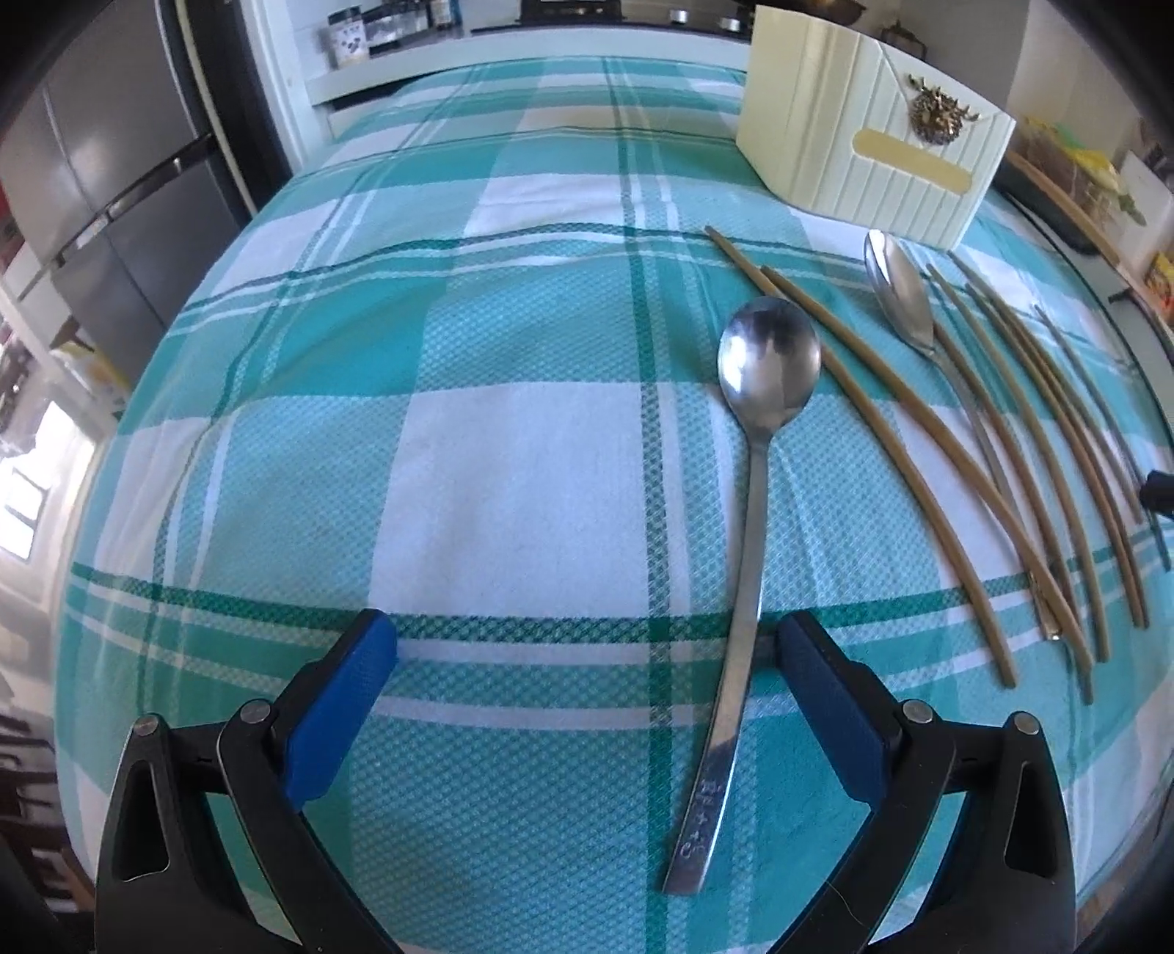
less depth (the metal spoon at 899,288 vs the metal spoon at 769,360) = The metal spoon at 769,360.
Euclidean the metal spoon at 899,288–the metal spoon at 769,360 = 11.2 cm.
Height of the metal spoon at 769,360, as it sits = 3.0 cm.
